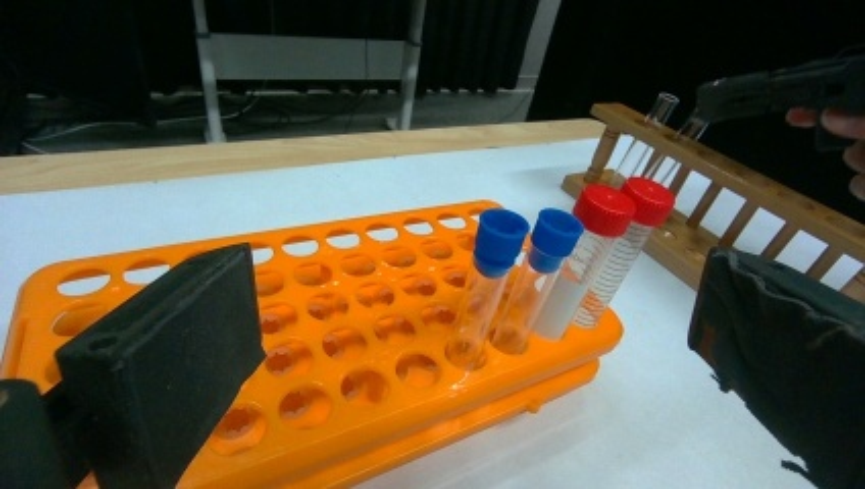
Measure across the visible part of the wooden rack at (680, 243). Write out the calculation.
Actual size ≈ 9.2 cm
Edges: (688, 285), (746, 168)
Apparent size = √((746 - 688)² + (285 - 168)²) = 131 px
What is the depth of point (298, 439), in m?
0.146
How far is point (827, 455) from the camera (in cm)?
6.2
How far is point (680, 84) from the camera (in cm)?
110.4
